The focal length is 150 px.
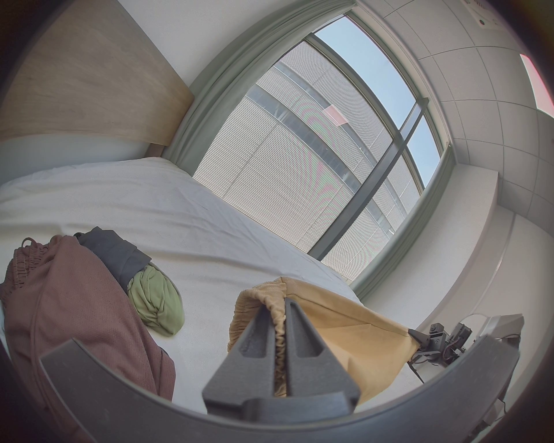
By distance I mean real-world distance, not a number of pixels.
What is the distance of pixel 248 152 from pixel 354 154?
1.02 metres

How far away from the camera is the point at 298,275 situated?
31.36 inches

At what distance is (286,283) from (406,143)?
6.657ft

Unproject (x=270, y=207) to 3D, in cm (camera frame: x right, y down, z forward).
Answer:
(-5.3, -12.2, 131.4)

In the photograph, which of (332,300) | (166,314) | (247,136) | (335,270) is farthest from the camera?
(335,270)

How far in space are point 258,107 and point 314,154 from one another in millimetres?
611

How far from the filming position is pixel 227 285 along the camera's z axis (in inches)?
15.63

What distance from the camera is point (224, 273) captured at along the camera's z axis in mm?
429

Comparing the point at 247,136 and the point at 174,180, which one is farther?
the point at 247,136

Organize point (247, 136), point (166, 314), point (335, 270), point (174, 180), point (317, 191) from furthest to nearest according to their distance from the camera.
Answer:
point (335, 270), point (317, 191), point (247, 136), point (174, 180), point (166, 314)

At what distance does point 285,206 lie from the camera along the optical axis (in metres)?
1.34

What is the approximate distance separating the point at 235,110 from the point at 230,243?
1015mm

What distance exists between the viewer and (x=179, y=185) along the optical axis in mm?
703

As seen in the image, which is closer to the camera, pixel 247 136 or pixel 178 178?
pixel 178 178

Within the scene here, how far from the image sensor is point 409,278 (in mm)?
1407

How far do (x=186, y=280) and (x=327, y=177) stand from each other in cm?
134.8

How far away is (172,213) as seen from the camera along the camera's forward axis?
48.0cm

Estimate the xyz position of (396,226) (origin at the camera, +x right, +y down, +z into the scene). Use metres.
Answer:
(1.575, 0.069, 1.632)

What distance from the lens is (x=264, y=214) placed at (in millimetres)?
1322

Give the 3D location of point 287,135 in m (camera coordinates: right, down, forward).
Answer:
(0.092, -0.707, 1.123)

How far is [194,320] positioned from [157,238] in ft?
0.78

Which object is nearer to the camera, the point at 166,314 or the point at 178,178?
the point at 166,314

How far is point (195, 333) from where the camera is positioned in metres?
0.23
